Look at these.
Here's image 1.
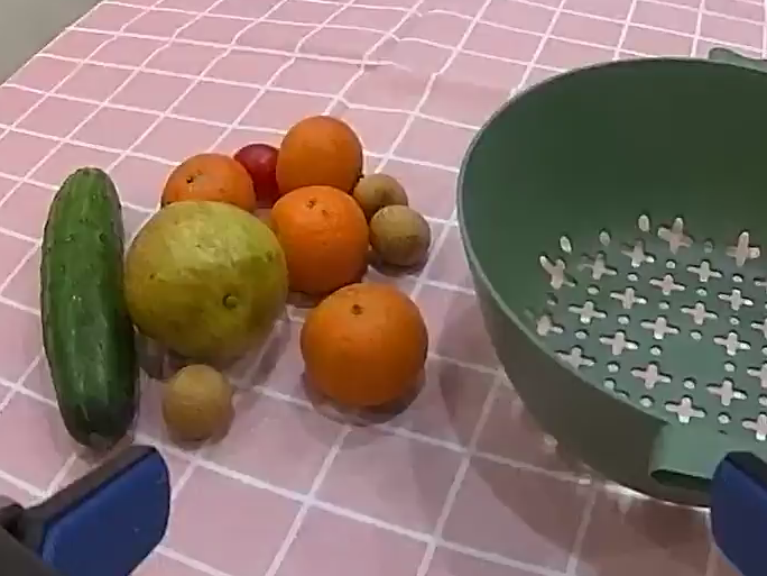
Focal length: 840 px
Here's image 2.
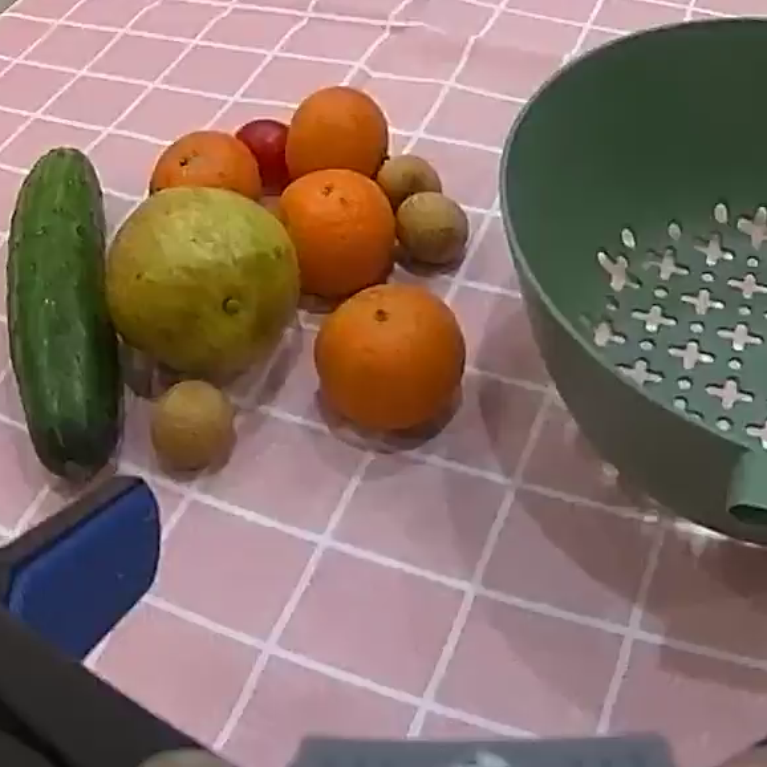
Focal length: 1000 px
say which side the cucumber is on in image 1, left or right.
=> Left.
